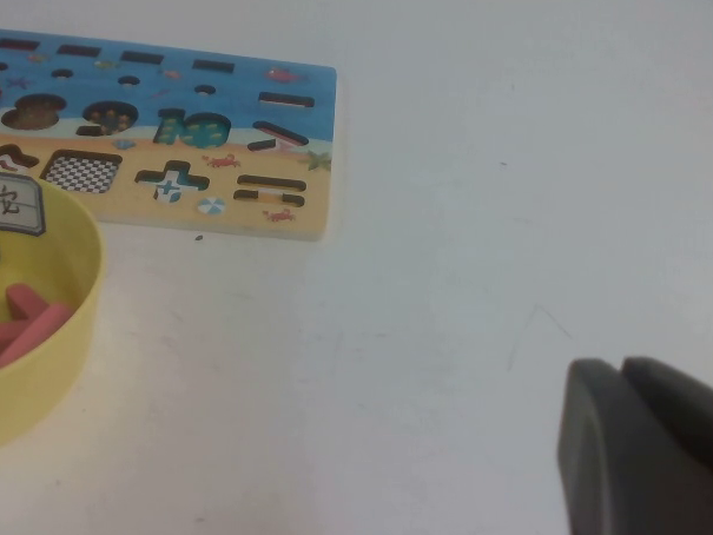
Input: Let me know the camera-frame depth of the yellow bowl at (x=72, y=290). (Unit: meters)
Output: The yellow bowl at (x=72, y=290) sits about 0.29m away.
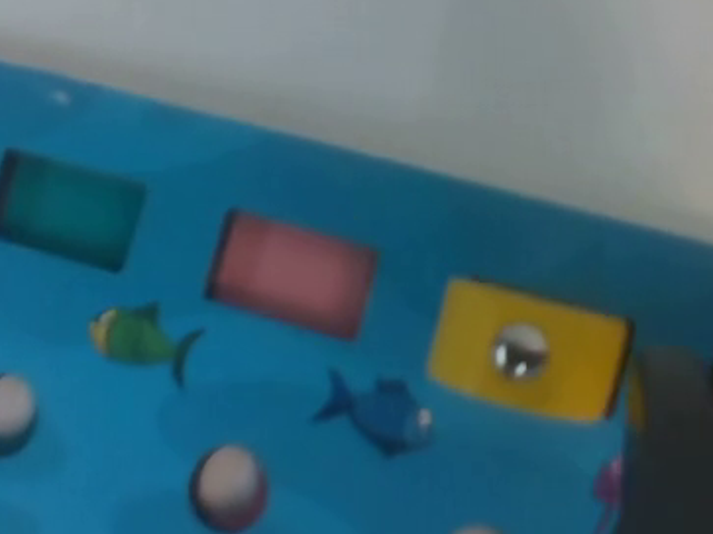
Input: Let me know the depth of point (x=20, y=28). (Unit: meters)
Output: Point (x=20, y=28) sits about 0.21m away.
